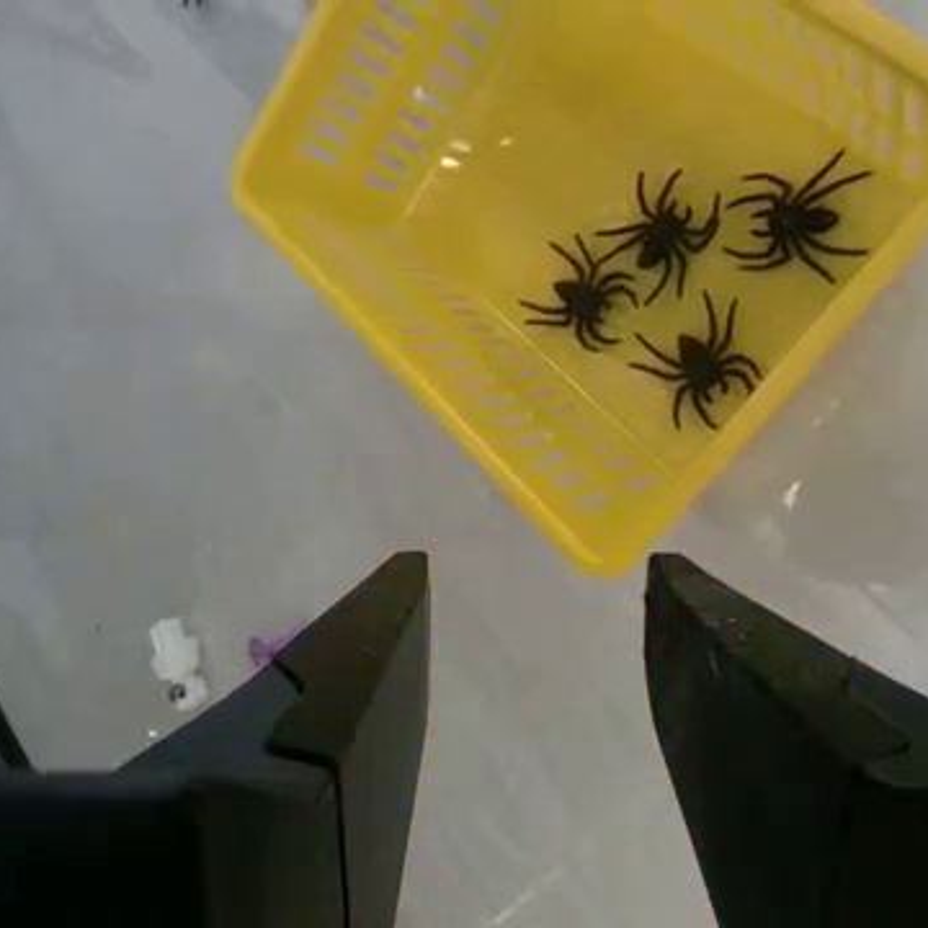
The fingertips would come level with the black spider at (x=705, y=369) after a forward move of 111 mm.
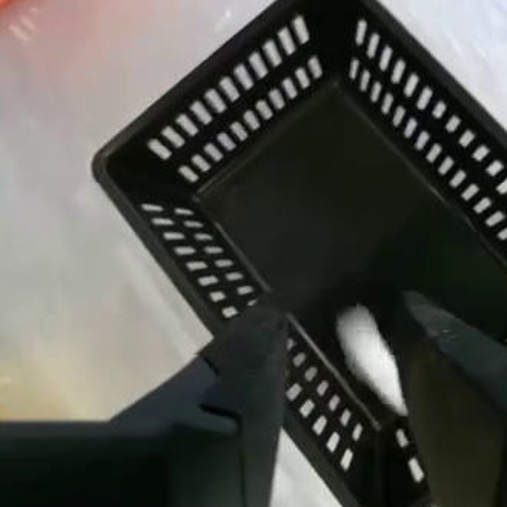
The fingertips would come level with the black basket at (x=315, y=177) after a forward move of 113 mm.
